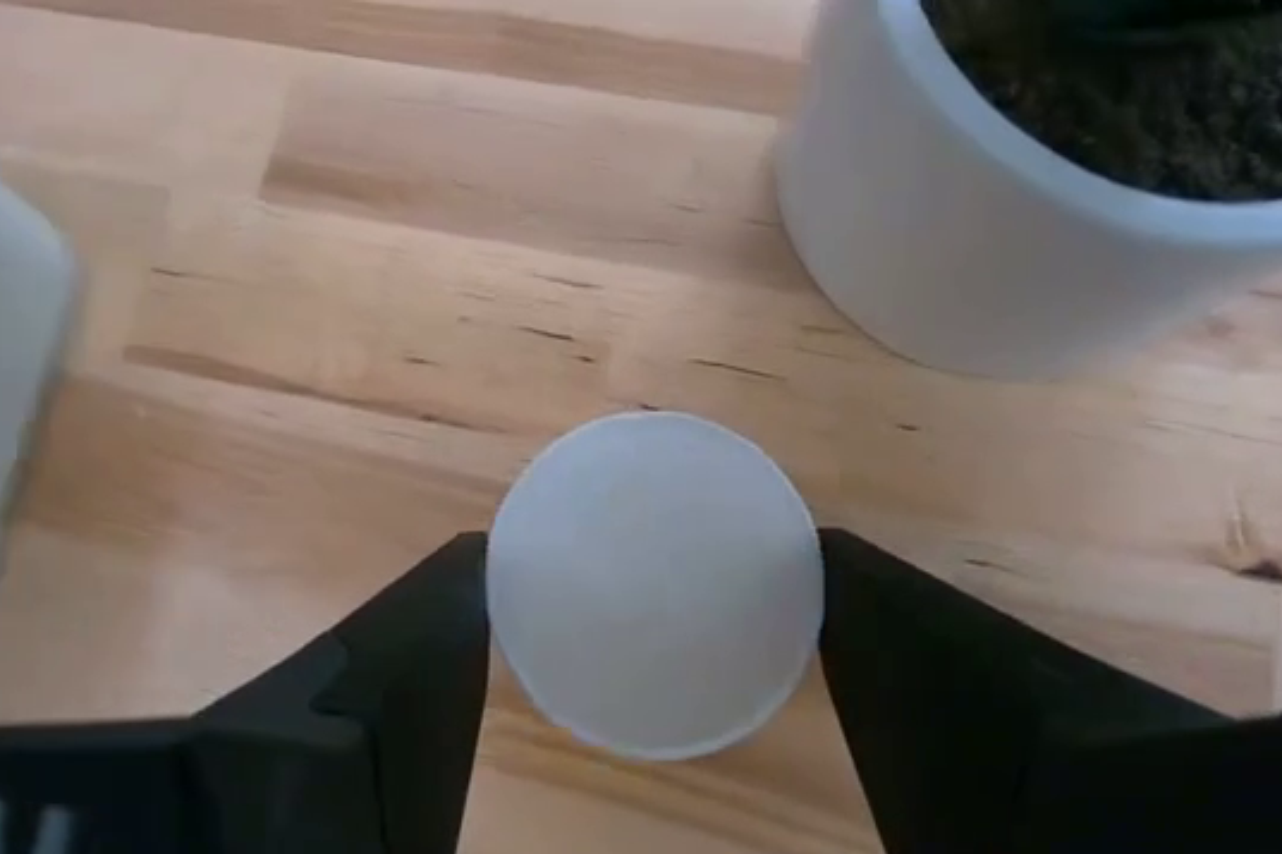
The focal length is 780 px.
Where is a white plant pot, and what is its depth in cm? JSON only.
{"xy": [1015, 266], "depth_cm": 12.6}
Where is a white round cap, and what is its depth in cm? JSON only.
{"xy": [654, 553], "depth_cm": 10.7}
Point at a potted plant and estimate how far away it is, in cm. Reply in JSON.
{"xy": [1053, 183], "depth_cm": 10.8}
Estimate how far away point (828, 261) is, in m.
0.17
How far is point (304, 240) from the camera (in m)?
0.19
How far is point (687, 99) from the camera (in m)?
0.19
